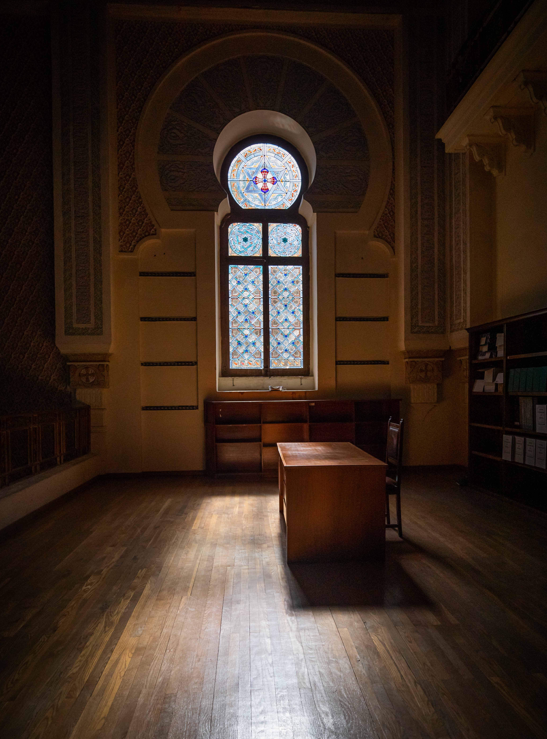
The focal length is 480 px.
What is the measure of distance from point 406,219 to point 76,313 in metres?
4.24

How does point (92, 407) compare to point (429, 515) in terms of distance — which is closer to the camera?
point (429, 515)

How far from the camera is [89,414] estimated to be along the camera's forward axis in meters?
5.85

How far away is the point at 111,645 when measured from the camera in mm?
2107

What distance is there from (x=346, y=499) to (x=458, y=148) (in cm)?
441

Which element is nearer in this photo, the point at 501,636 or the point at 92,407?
the point at 501,636

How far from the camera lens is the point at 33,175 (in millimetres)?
5929

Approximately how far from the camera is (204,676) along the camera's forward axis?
1871 millimetres

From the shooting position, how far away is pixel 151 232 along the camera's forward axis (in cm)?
607

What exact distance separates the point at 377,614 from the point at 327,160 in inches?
219

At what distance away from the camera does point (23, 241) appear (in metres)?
5.90

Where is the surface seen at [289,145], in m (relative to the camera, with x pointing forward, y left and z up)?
(6.76, -0.23, 3.12)

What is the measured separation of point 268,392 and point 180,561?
3.19 metres

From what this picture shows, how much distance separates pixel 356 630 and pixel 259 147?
20.6 feet

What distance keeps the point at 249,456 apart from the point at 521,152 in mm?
4442

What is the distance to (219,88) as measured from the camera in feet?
20.3

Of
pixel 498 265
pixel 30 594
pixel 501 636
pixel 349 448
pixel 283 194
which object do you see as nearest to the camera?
pixel 501 636

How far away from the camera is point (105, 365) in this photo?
19.4ft

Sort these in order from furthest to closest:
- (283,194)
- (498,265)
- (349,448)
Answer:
(283,194)
(498,265)
(349,448)

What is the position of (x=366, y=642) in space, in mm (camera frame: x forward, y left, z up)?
(2101, -405, -1189)

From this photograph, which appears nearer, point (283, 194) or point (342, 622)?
point (342, 622)

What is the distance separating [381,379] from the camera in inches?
247

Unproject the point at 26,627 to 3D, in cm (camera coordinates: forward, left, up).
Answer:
(226, 115, -121)
